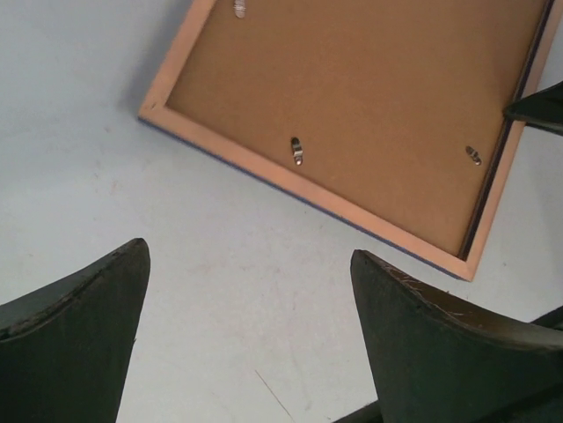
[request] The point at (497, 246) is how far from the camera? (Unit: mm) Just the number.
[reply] 416
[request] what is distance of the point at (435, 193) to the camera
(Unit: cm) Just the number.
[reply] 38.1
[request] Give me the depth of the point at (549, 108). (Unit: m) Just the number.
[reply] 0.378
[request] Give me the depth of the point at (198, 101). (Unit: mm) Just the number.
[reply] 297
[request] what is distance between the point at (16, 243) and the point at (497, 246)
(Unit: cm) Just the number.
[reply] 44.7
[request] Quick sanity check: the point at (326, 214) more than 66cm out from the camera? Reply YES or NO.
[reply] NO.
